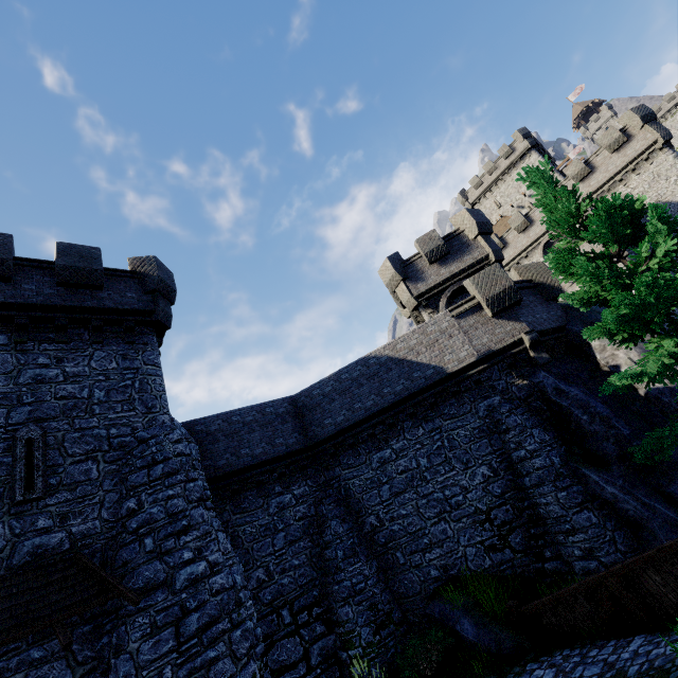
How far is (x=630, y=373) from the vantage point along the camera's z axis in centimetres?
757

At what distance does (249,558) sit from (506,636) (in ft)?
28.5

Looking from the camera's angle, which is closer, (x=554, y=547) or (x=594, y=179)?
(x=554, y=547)

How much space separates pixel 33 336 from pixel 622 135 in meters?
41.2

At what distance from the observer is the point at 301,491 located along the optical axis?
1466cm

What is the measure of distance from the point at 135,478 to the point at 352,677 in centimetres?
968

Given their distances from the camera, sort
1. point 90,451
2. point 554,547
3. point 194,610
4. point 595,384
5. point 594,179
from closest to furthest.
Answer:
1. point 194,610
2. point 90,451
3. point 554,547
4. point 595,384
5. point 594,179

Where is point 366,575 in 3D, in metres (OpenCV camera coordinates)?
(1.00, 8.79, 12.59)

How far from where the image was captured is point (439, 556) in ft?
41.9

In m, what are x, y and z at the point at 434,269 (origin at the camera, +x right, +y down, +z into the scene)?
(5.71, -4.13, 20.19)

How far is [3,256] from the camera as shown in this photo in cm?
1108

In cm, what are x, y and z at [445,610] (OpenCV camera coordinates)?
(362, 924, 1153)

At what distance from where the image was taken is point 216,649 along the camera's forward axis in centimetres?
840

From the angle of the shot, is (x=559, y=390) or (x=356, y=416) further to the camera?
(x=356, y=416)

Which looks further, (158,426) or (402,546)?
(402,546)

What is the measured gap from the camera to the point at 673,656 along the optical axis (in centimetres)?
598

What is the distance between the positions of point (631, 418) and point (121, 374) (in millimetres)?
17403

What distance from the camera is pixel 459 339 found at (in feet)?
47.0

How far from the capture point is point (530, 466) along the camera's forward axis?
1188 cm

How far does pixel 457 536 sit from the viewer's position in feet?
41.8

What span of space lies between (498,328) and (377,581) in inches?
425

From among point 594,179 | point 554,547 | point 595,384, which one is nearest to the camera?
point 554,547

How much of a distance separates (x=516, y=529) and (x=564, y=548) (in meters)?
1.61
